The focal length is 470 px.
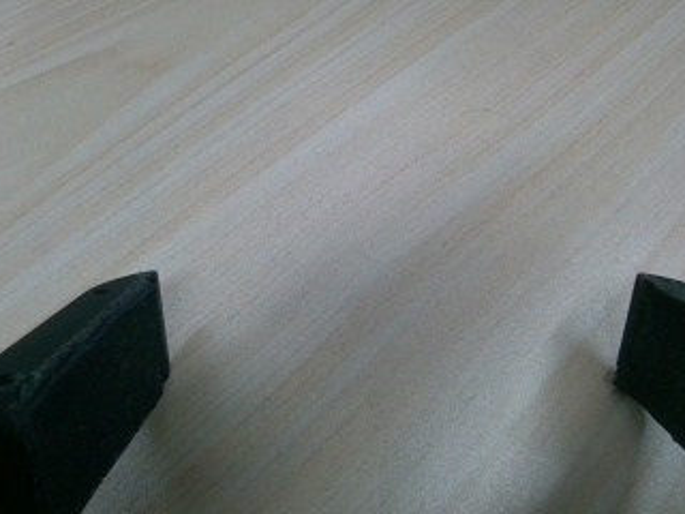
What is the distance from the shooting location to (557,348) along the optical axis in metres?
0.100

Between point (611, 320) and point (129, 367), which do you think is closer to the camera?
point (129, 367)

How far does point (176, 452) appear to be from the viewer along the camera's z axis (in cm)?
9.2

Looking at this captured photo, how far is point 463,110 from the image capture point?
13.1 centimetres

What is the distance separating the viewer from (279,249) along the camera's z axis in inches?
4.40

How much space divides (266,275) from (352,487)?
0.160ft

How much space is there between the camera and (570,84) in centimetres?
13.4

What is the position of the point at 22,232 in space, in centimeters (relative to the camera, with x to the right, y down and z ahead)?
(-7.8, -0.6, 11.5)

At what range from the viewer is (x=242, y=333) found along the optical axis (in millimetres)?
103

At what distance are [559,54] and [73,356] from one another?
0.149m

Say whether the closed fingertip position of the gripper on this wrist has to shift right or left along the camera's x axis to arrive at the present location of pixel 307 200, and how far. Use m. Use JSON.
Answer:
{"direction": "left", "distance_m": 0.021}

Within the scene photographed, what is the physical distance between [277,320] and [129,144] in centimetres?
6.6

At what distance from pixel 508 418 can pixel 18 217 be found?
0.124 metres

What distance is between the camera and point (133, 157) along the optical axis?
125 millimetres

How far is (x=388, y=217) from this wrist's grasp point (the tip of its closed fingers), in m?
0.017

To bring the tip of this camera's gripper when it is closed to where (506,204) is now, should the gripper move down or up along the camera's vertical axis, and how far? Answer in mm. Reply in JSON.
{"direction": "up", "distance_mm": 21}

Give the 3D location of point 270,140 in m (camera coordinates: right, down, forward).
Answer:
(-0.019, -0.032, 0.127)

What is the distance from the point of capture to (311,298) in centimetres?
10.6

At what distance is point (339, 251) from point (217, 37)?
0.085 meters

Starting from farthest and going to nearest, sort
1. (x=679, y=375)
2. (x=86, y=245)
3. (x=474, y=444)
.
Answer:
(x=86, y=245), (x=474, y=444), (x=679, y=375)

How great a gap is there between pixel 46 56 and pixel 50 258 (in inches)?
2.83

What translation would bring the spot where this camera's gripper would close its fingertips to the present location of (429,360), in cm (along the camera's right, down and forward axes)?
(0.7, 1.5, -1.4)

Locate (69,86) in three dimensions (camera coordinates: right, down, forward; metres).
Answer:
(-0.080, -0.050, 0.137)

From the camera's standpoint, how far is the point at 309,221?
11.5cm

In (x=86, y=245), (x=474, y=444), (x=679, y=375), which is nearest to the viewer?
(x=679, y=375)

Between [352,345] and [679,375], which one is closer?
[679,375]

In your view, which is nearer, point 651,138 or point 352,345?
point 352,345
